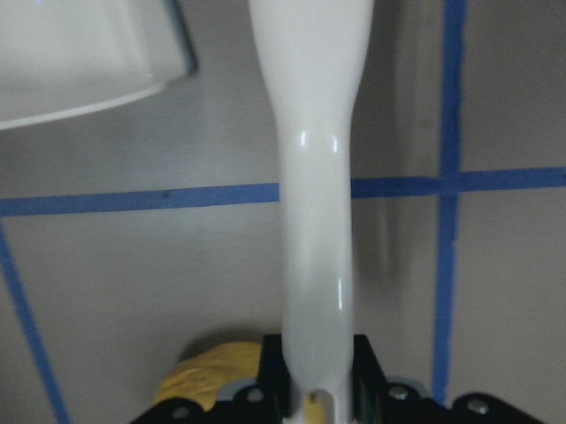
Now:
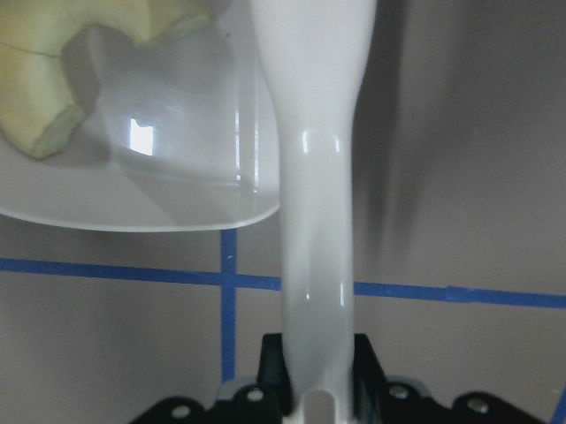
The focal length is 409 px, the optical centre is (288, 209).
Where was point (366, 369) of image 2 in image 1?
on the gripper
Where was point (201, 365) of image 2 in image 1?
out of view
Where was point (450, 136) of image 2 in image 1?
hidden
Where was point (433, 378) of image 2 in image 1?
out of view
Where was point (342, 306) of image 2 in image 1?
moved
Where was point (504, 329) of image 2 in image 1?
out of view
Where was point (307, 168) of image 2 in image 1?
moved
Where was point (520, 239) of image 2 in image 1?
out of view
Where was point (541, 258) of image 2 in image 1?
out of view
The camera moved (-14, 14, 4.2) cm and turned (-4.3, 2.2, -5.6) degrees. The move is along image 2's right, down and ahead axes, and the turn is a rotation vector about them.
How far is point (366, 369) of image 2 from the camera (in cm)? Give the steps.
Match in image 1: it moves with the camera, so can't triangulate
Depth by eye ≈ 13.0 cm
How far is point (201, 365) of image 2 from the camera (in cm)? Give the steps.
Match in image 1: out of view, so can't triangulate
Depth by eye ≈ 29.0 cm
